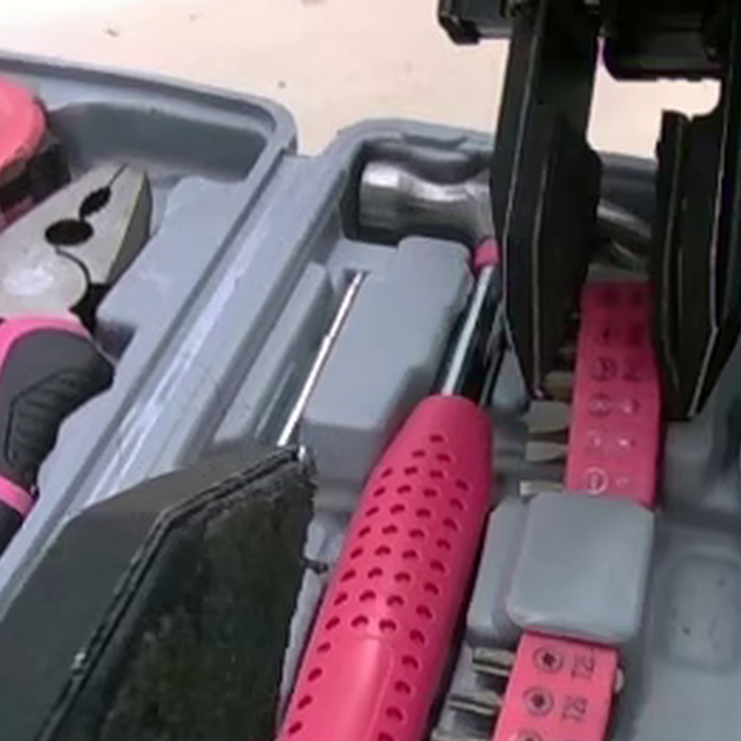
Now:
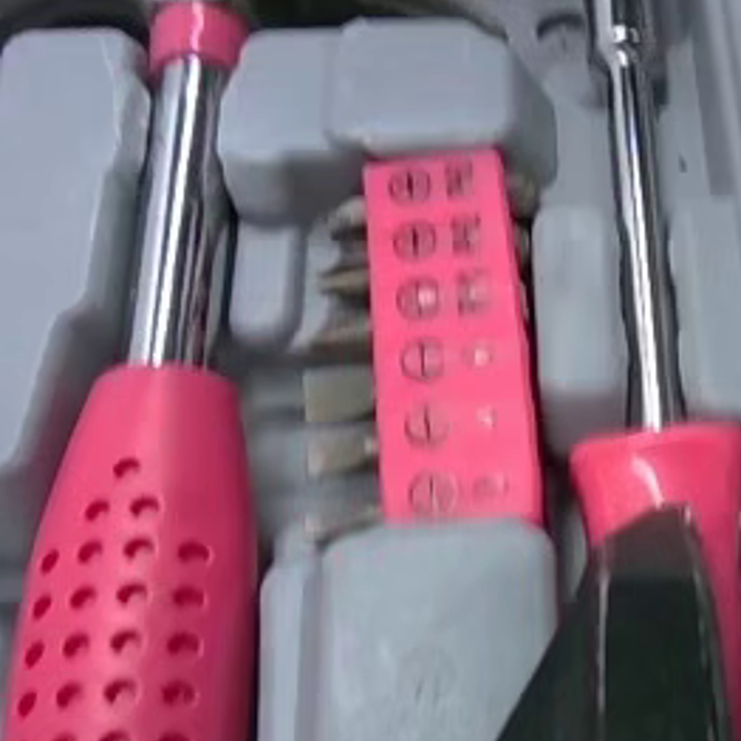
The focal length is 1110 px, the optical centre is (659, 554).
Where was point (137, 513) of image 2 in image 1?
[438, 460]
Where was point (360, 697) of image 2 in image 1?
[540, 563]
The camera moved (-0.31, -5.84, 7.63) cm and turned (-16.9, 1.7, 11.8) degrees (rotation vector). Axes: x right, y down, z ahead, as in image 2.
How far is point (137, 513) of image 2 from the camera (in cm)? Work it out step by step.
Match in image 1: (438, 460)
Lens distortion: small
Corrected for the turn = (438, 460) rotated by (16.9, -1.7, -11.8) degrees = (337, 168)
Disparity in y = 168 - 513 = -345 px
Pixels from centre = 168 - 554 = -386 px
Depth = (focal length * move down - pixels from centre * move ahead) / disparity = (1110 * (-5.84) - (-386) * 7.63) / (-345) = (-6482.4 - (-2945.18)) / (-345) = -3537.22 / (-345) = 10.3 cm
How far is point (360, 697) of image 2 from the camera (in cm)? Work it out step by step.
Match in image 1: (540, 563)
Lens distortion: small
Corrected for the turn = (540, 563) rotated by (16.9, -1.7, -11.8) degrees = (471, 258)
Disparity in y = 258 - 697 = -439 px
Pixels from centre = 258 - 554 = -296 px
Depth = (focal length * move down - pixels from centre * move ahead) / disparity = (1110 * (-5.84) - (-296) * 7.63) / (-439) = (-6482.4 - (-2258.48)) / (-439) = -4223.92 / (-439) = 9.6 cm
